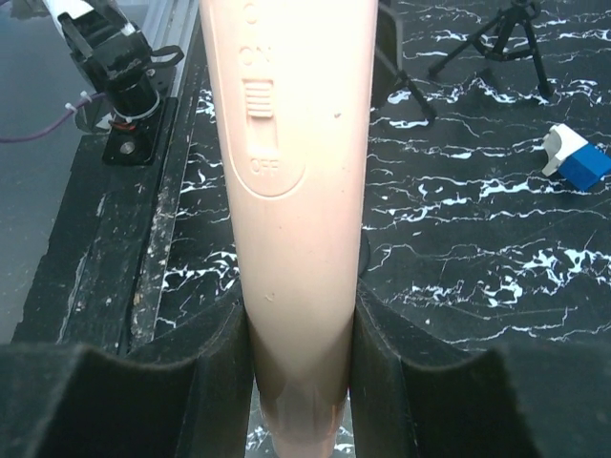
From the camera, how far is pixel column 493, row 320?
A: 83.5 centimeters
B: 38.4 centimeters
B

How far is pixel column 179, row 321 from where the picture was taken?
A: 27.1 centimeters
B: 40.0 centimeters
B

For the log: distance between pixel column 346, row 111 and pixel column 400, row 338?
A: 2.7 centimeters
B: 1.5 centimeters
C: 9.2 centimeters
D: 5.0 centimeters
D

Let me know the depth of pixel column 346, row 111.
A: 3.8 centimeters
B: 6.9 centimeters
B

